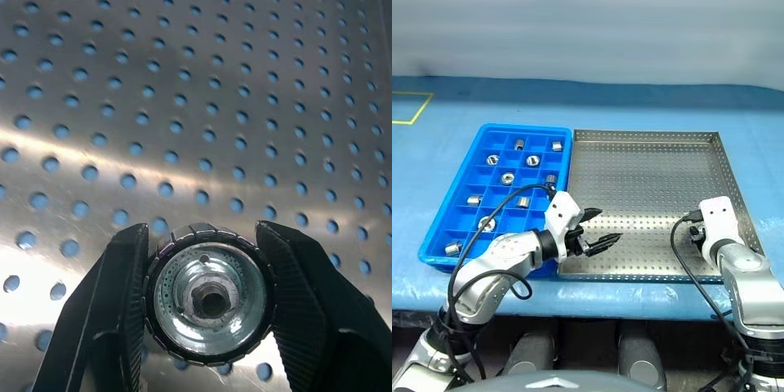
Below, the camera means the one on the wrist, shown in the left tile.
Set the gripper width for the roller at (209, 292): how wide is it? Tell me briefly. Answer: The breadth of the roller at (209, 292) is about 0.035 meters.
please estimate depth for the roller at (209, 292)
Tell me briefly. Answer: The depth of the roller at (209, 292) is 0.081 meters.
